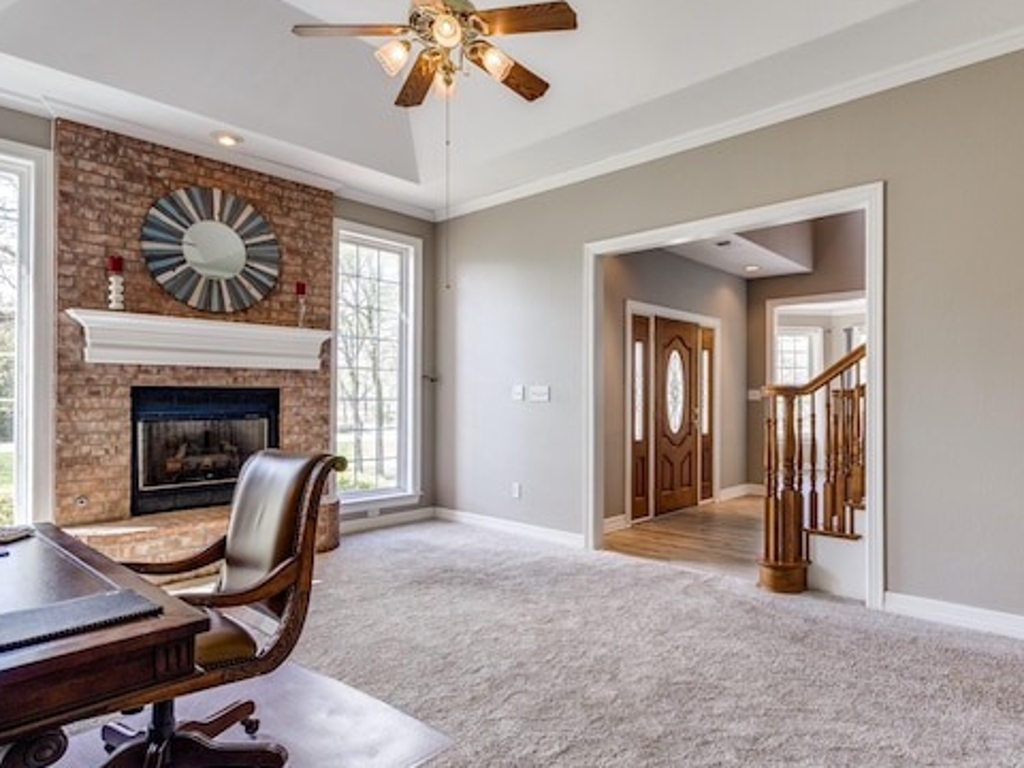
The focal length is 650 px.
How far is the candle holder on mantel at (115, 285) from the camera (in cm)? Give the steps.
Edge pixels: (115, 254), (115, 310)
Physical size: about 36.2 cm
Size in the image = 310 - 254 = 56 px
Distance from the camera = focal length * physical size / size in the image = 650 * 36.2 / 56 = 420.2 cm
